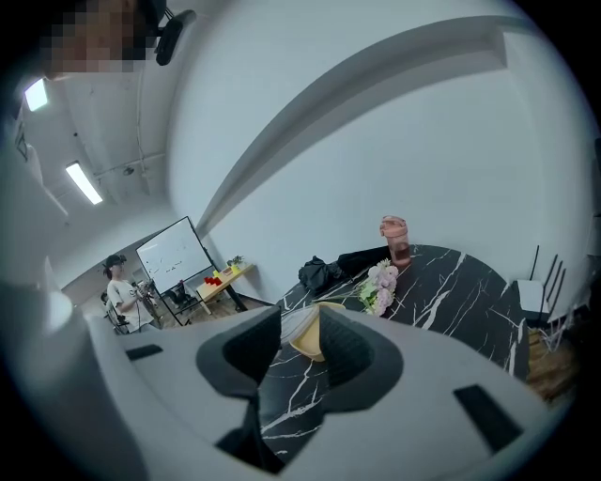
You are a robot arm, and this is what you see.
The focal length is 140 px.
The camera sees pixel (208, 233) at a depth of 204.3 cm.
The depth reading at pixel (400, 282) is 39.2 cm.
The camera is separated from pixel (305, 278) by 58.9 cm.
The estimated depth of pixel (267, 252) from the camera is 124.2 cm.
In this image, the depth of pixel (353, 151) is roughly 53.2 cm.
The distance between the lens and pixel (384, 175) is 50.3 cm.
